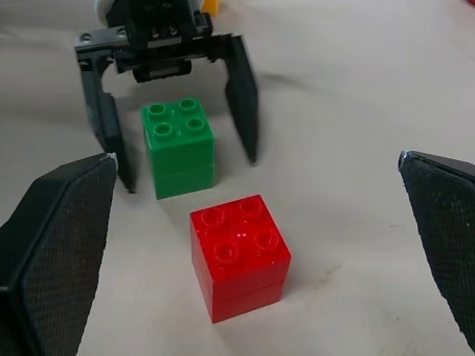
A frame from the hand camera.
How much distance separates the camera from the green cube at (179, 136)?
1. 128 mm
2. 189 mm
2.
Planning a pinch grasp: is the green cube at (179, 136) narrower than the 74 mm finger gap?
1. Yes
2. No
1.
